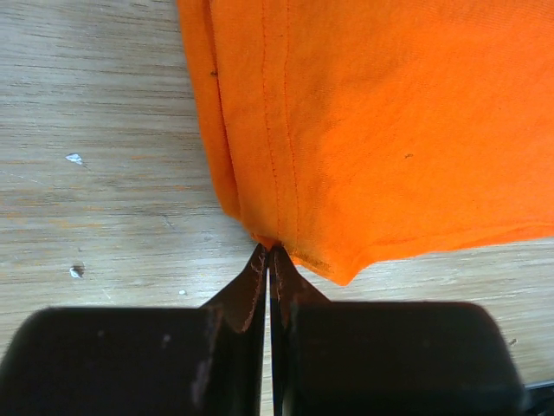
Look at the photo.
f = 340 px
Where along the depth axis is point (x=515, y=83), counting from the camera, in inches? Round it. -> about 5 in
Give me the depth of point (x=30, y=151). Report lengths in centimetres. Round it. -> about 10 cm
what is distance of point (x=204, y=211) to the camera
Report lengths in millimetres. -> about 133 mm
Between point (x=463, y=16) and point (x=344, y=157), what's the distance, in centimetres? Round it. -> about 6 cm
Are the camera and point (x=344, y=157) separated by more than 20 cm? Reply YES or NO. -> NO
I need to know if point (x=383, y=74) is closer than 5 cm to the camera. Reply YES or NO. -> NO
